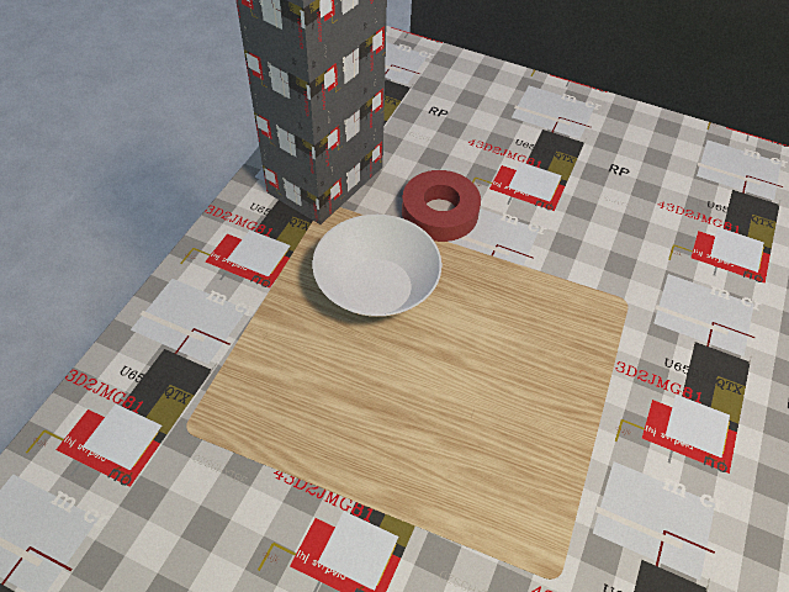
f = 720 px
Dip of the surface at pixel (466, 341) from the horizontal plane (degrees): 0 degrees
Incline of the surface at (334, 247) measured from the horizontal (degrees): 56 degrees
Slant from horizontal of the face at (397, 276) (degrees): 0 degrees
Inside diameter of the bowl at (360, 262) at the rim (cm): 10cm
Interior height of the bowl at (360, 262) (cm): 3cm
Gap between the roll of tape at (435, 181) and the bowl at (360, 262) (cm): 3cm
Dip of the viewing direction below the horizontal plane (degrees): 54 degrees
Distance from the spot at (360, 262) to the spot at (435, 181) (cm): 11cm
